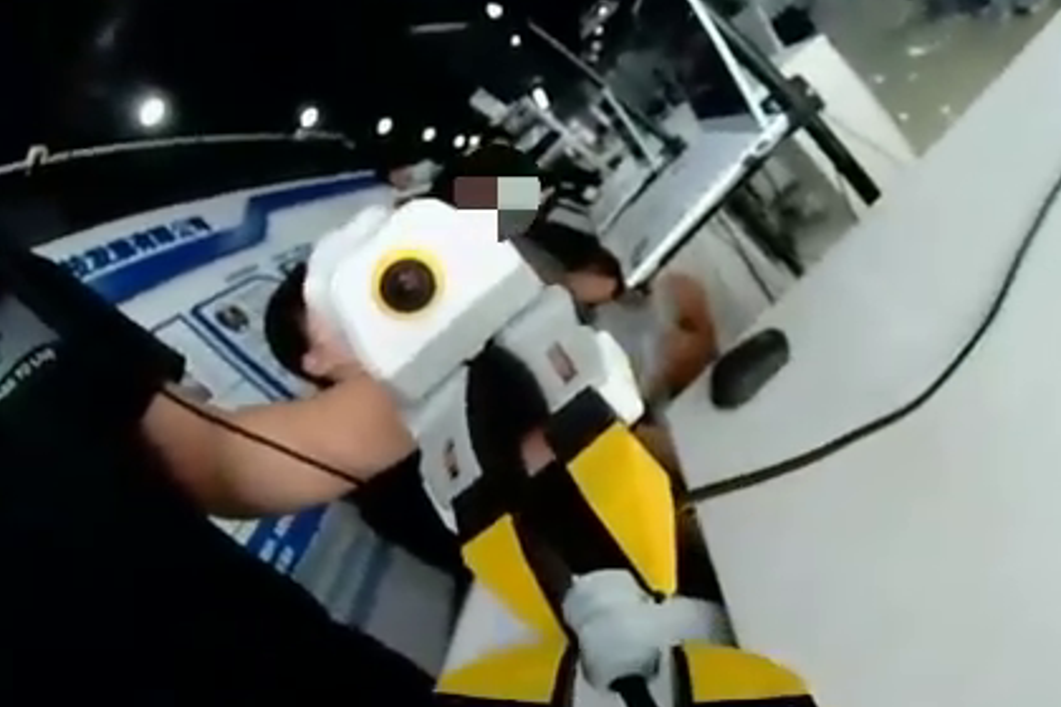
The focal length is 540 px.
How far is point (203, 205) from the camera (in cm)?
181.3
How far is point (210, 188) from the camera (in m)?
1.93
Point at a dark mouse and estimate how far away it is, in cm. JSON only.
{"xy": [738, 377], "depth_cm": 51.4}
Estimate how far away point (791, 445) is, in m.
0.42
